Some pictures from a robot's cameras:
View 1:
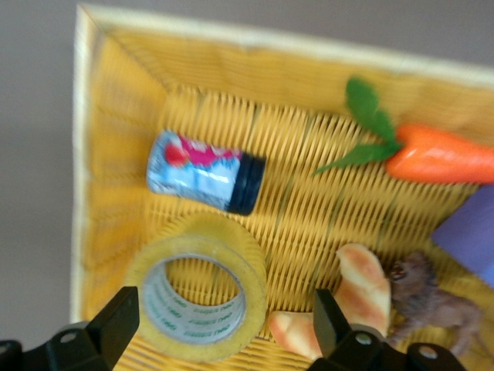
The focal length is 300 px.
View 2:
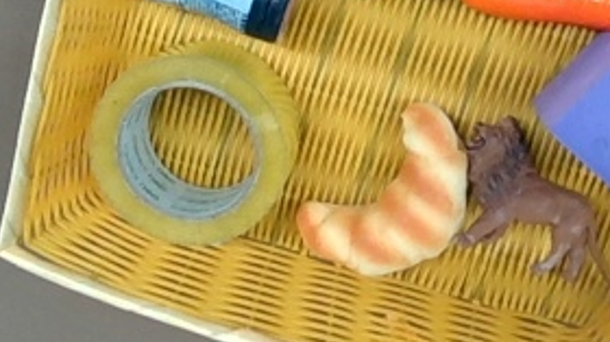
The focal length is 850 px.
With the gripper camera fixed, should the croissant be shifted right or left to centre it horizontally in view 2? left
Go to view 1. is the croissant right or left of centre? right
